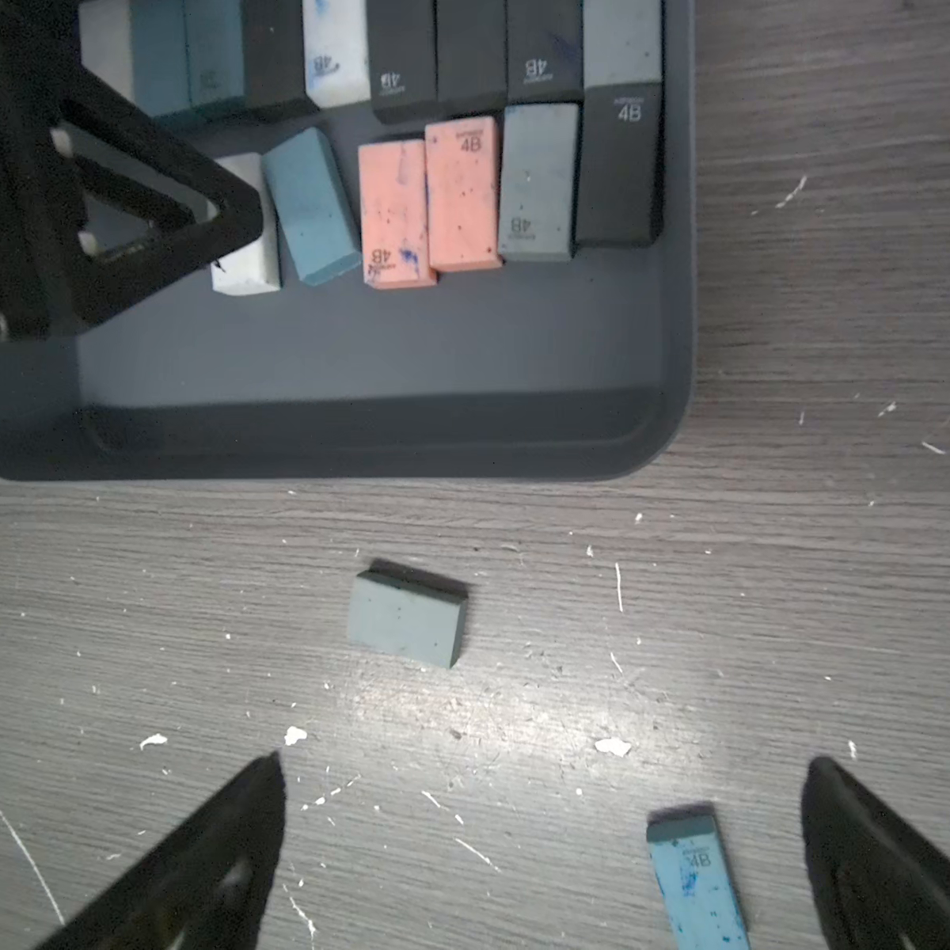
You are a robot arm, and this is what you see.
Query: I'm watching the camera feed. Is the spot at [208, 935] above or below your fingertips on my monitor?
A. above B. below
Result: B
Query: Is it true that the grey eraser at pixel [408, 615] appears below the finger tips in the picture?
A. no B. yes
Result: A
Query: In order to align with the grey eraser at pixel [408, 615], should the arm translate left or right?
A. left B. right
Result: A
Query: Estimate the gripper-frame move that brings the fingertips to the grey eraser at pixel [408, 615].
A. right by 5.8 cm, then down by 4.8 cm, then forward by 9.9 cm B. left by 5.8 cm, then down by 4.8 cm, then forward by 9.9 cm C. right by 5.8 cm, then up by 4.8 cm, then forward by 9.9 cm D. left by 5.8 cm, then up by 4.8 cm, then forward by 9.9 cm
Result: B
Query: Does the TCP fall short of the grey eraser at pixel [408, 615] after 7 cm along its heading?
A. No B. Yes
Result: B
